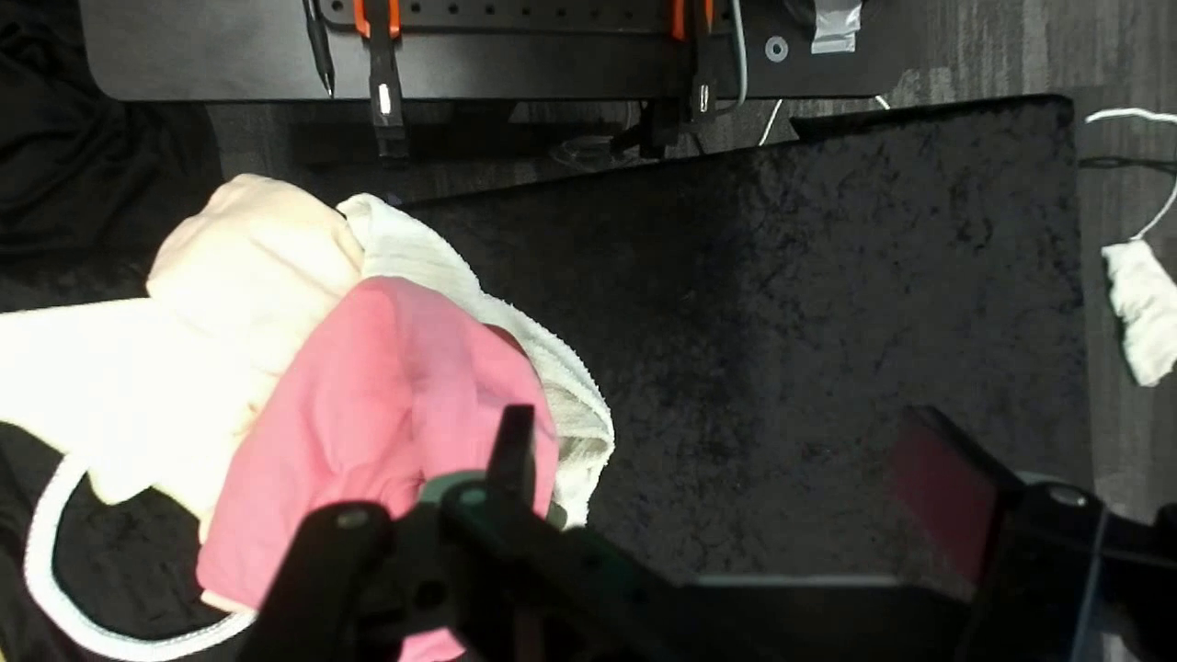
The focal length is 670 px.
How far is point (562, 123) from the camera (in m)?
1.303
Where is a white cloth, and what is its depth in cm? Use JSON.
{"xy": [1142, 295], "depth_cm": 173.7}
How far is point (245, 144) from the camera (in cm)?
124.3
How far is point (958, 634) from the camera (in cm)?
7.9
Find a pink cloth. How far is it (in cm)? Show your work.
Location: (402, 380)
Endpoints: (229, 470), (533, 371)
Size in the image = √((533 − 229)² + (470 − 371)²) = 320 px
Real size ≈ 18.7 cm
Depth = focal length × real size / size in the image = 670 × 18.7 / 320 = 39.2 cm
